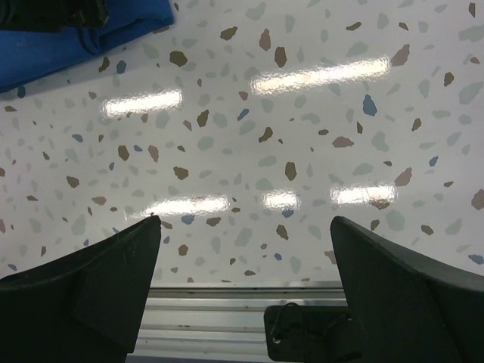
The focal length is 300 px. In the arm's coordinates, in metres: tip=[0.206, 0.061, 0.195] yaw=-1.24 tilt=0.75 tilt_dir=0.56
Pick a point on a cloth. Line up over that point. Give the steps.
Cloth: at (34, 56)
Spot straight below the gripper: (282, 177)
Error right in the picture ≈ -0.250 m
Error up in the picture ≈ 0.126 m
Picture right, in the arm's axes = (cos(yaw), sin(yaw)) = (cos(-1.24), sin(-1.24)) = (0.325, -0.946)
Picture up, in the arm's axes = (-sin(yaw), cos(yaw)) = (0.946, 0.325)
Move = error right × picture right + error up × picture up = -0.250 × (0.325, -0.946) + 0.126 × (0.946, 0.325) = (0.038, 0.277) m
Target = tip + move = (0.206, 0.061) + (0.038, 0.277) = (0.244, 0.338) m
Length of the move = √(0.038² + 0.277²) = 0.280 m
Lined up to begin with (within 0.02 m)? 0.280 ≥ 0.02, so no
